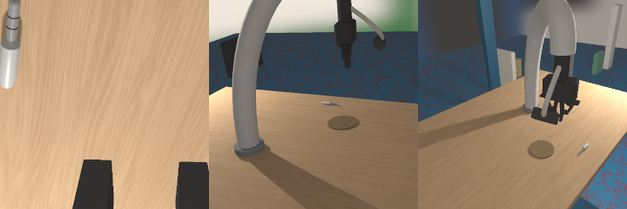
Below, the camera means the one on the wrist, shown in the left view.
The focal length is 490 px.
* **the plug at (10, 47) distance from lens:** 0.290 m.
* **point-to-point distance the spot at pixel (8, 113)–the plug at (10, 47):** 0.067 m.
* **the spot at pixel (75, 90) range from camera:** 0.324 m.
* **d(the spot at pixel (142, 89), the spot at pixel (78, 26)):** 0.063 m.
* **the spot at pixel (8, 113) distance to camera:** 0.343 m.
* **the spot at pixel (78, 26) depth estimate:** 0.287 m.
* **the spot at pixel (142, 89) z-depth:** 0.320 m.
